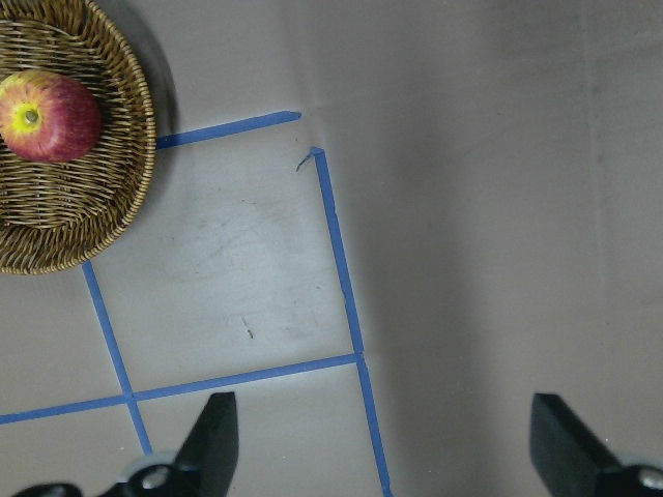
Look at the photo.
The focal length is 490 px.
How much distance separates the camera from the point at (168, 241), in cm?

Around 44.1 cm

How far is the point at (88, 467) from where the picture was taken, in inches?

Around 19.6 in

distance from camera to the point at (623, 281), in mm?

Around 445 mm

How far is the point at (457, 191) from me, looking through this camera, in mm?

Around 427 mm

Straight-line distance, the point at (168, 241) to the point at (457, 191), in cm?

Around 26.4 cm

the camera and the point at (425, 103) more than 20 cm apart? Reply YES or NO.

YES

